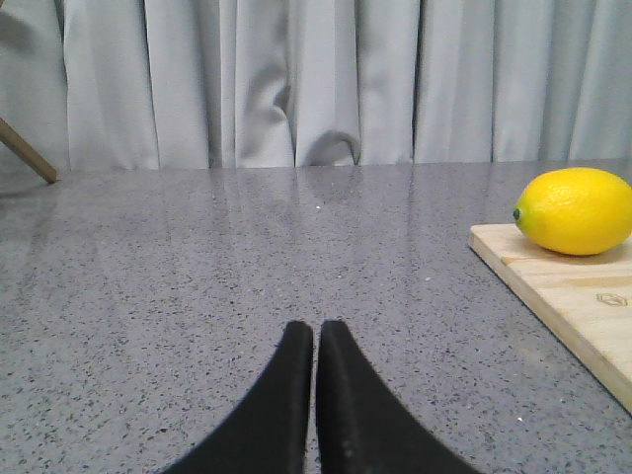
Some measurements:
<question>I want to know how far the lemon @ column 574, row 211 is from the camera. (Unit: cm) No need to be exact. Tell me briefly.</question>
<answer>Estimated at 34 cm.</answer>
<question>What is the distance between the camera and the surface at column 496, row 159 (cm)? No need to be exact. Tell me briefly.</question>
<answer>That's 76 cm.</answer>
<question>Where along the depth axis is the surface at column 611, row 438, counting from the camera (cm)? No need to be exact. Tell me briefly.</question>
<answer>Maybe 22 cm.</answer>
<question>Order the surface at column 219, row 269 and the surface at column 501, row 337 by distance to the camera: which is closest? Tell me briefly.</question>
<answer>That would be the surface at column 501, row 337.</answer>
<question>For the surface at column 179, row 362 and the surface at column 608, row 214, whose distance to the camera is larger? Tell me briefly.</question>
<answer>The surface at column 608, row 214 is the more distant one.</answer>
<question>the depth at the surface at column 386, row 113 (cm)? No need to be exact. Tell me briefly.</question>
<answer>The camera is 72 cm from the surface at column 386, row 113.</answer>
<question>How long would a straight line from the lemon @ column 574, row 211 to the surface at column 608, row 214 be (cm)? No need to be exact. Tell me briefly.</question>
<answer>About 2 cm, straight-line.</answer>
